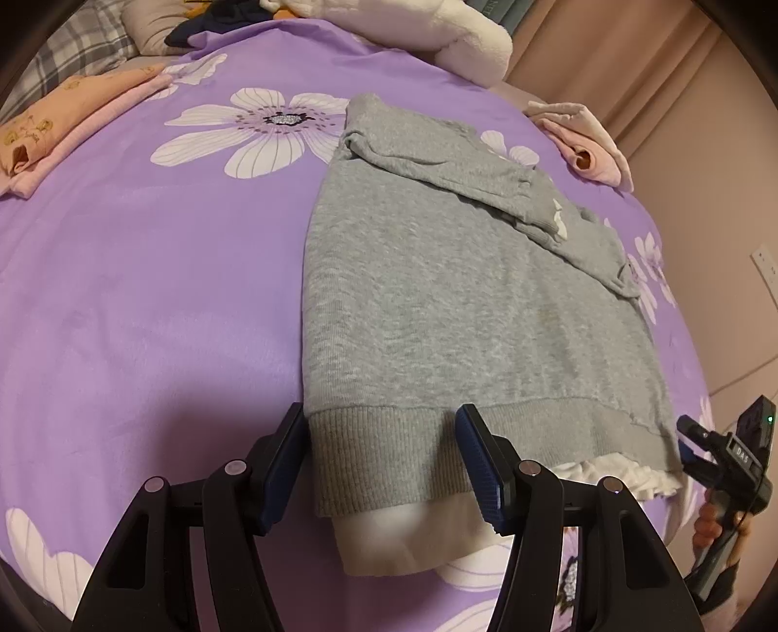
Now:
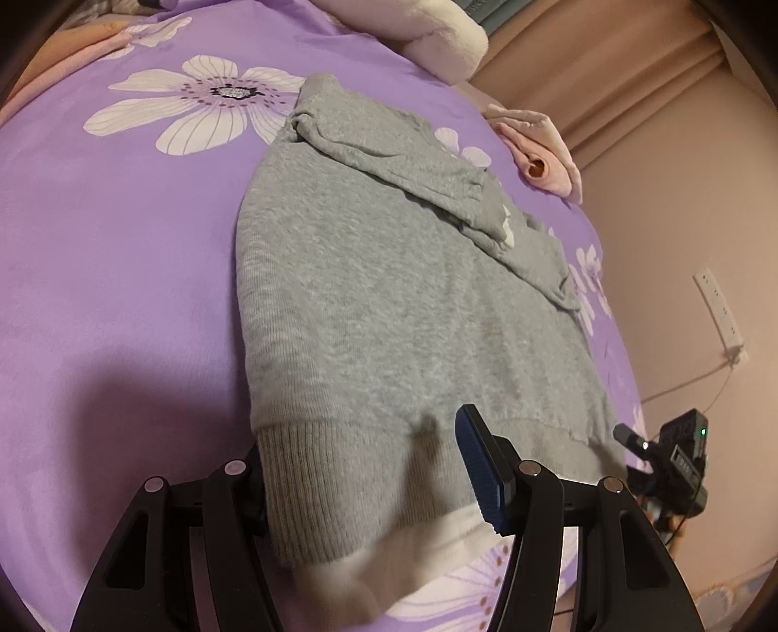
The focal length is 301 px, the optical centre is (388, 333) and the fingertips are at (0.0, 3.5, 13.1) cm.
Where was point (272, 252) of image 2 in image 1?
[341, 257]
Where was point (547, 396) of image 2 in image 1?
[606, 378]
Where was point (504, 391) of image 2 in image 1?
[563, 371]
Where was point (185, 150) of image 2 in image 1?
[253, 174]
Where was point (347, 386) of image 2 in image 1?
[411, 363]
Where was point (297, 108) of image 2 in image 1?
[347, 128]
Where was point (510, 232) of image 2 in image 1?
[562, 224]
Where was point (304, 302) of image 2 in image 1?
[372, 295]
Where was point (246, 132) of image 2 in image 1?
[305, 154]
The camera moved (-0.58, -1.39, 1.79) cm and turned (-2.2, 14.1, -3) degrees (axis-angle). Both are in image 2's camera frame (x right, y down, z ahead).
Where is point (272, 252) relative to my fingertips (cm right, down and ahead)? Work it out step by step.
Same point in image 1: (341, 257)
Lens distortion: too large to triangulate
Depth ~ 12.7 cm
Right of the camera ~ -5.3 cm
Down from the camera ~ -3.7 cm
Offset = (right, down, depth) - fingertips = (-5.3, -3.7, 12.7) - (0.0, 3.5, 13.1) = (-5.3, -7.2, -0.4) cm
Would closing now pinch that exact spot? no
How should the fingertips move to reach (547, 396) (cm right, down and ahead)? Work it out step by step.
Same point in image 1: (606, 378)
Lens distortion: too large to triangulate
Depth ~ 21.3 cm
Right of the camera ~ 12.7 cm
Down from the camera ~ 5.1 cm
Offset = (right, down, depth) - fingertips = (12.7, 5.1, 21.3) - (0.0, 3.5, 13.1) = (12.7, 1.6, 8.2) cm
Would closing now pinch that exact spot? no
